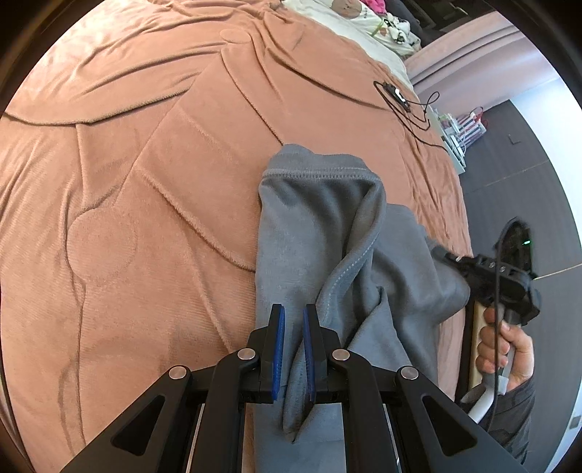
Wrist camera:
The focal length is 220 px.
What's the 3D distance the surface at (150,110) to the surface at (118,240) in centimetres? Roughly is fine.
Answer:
It comes to 13 cm.
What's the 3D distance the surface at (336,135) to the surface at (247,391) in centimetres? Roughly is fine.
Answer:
It comes to 31 cm.
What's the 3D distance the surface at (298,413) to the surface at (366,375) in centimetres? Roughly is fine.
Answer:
It comes to 8 cm.
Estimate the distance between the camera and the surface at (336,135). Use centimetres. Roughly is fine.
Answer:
Approximately 28 cm.
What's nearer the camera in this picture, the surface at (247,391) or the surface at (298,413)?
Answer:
Should be the surface at (247,391).
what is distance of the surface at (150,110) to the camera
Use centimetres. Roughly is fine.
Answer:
I'd estimate 14 cm.
